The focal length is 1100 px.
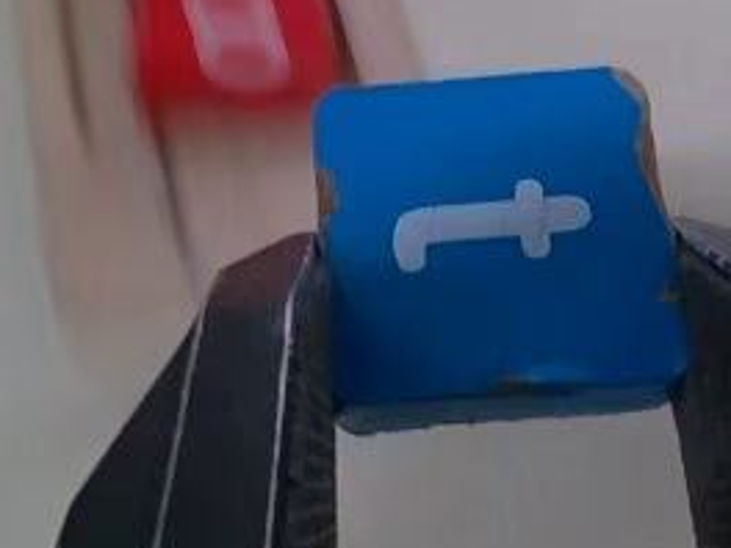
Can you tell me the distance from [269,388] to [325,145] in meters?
0.036

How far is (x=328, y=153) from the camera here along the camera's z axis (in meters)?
0.101

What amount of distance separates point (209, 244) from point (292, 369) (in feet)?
0.257

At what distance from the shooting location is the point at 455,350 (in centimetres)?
9.3

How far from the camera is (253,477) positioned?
6.5 cm

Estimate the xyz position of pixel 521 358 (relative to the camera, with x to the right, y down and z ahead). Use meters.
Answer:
(0.013, 0.007, 0.091)

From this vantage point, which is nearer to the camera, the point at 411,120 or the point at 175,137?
the point at 411,120

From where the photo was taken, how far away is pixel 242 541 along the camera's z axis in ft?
0.204

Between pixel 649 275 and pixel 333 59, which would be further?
pixel 333 59

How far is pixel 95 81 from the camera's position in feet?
0.527

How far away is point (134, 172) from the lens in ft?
0.504

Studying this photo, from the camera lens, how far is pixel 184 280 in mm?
148

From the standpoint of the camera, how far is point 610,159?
0.098m

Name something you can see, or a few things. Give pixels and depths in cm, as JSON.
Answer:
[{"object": "wooden tray", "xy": [65, 148], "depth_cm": 15.6}]

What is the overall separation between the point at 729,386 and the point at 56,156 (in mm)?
107

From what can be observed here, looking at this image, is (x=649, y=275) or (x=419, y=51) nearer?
(x=649, y=275)

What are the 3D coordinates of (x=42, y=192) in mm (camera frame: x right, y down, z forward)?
(-45, -12, 153)

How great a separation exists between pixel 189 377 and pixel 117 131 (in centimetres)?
9.2
